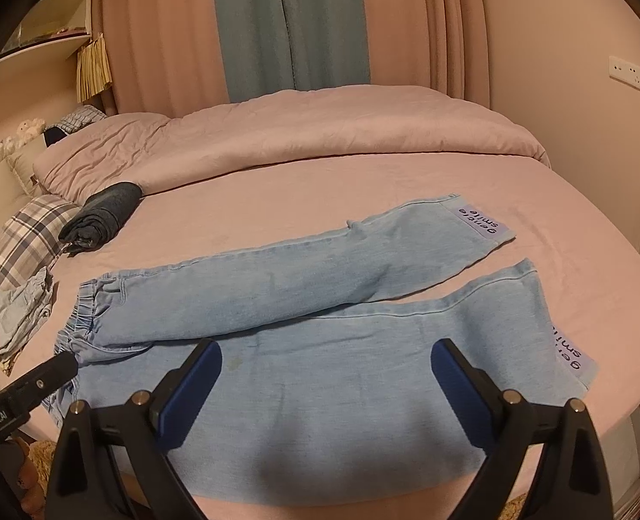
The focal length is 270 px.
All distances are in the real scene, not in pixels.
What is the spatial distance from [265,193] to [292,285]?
12.54 inches

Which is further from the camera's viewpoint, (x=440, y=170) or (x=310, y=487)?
(x=440, y=170)

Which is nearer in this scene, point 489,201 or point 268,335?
point 268,335

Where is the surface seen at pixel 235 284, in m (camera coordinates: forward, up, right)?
(0.288, -0.028, -0.096)

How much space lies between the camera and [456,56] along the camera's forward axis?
3.548ft

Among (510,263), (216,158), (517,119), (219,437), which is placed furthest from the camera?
(517,119)

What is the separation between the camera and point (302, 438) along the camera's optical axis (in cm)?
17.7

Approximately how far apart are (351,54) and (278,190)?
3.892 feet

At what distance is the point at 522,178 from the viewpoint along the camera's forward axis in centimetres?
47.3

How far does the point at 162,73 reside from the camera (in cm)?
106.4

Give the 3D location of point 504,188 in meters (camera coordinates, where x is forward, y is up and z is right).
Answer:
(0.446, 0.156, 0.391)

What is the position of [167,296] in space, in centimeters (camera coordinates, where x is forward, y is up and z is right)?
(29.2, -4.5, -19.4)

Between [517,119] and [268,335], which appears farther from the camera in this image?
[517,119]

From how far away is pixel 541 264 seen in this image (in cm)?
27.7

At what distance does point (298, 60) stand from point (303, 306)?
4.571 ft

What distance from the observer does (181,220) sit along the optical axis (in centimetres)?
49.9

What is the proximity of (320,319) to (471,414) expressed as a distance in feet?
0.683

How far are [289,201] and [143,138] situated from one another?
1004 millimetres

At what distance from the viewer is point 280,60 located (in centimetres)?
109.7

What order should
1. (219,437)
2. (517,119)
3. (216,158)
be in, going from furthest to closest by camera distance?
(517,119), (216,158), (219,437)

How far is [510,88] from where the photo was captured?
3.345 feet

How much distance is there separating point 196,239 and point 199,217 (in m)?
0.086

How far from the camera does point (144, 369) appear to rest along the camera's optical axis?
0.233m
